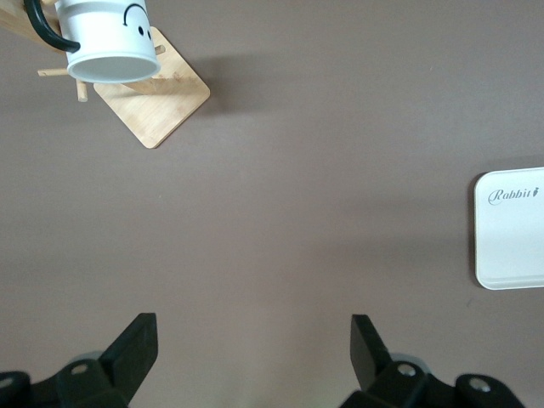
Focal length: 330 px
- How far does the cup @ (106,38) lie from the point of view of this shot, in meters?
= 0.314
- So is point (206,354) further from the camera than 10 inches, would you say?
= Yes.
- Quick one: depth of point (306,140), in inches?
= 23.8
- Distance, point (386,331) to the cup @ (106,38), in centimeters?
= 64.4
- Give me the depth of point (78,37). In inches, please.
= 12.3
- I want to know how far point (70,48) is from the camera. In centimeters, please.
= 30.7
